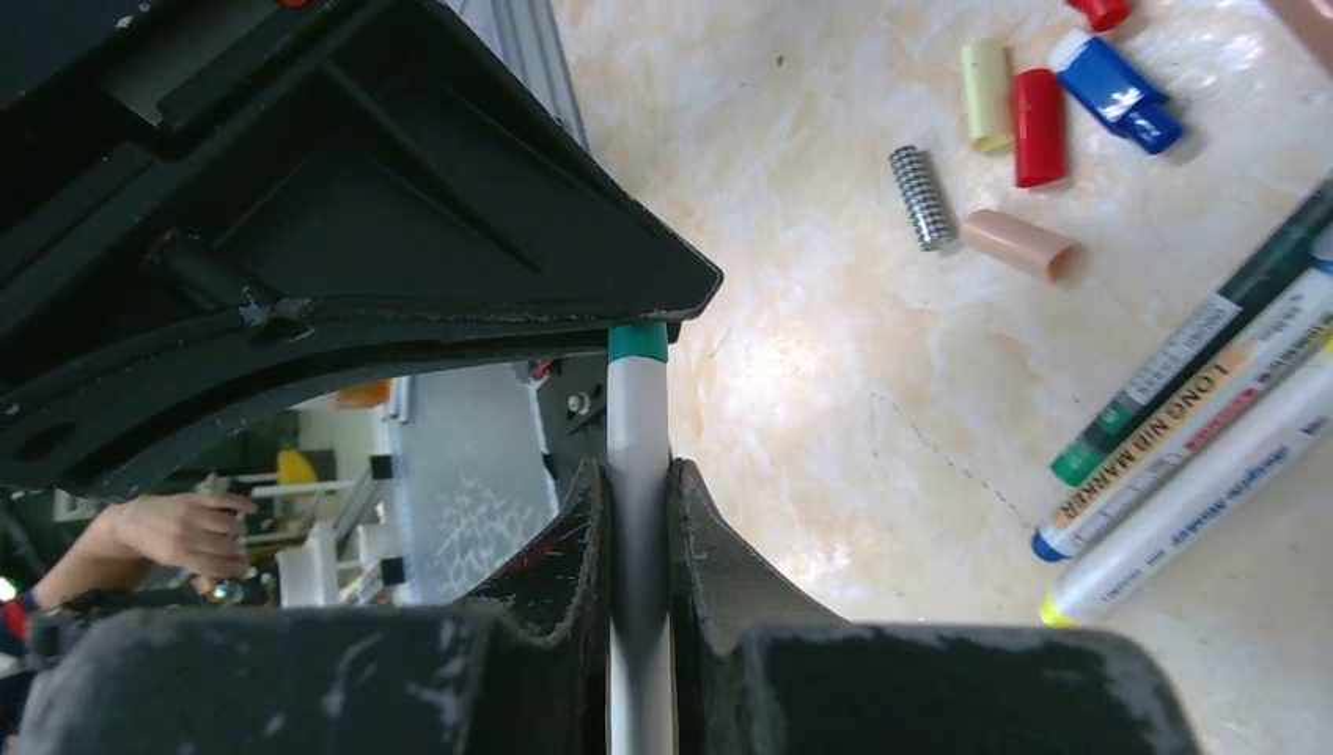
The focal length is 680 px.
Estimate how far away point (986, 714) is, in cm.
3.1
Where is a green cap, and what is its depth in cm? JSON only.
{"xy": [638, 342], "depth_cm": 13.9}
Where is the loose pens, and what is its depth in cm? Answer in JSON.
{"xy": [1195, 425], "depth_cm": 15.6}
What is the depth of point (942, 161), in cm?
22.0
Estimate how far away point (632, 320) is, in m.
0.135
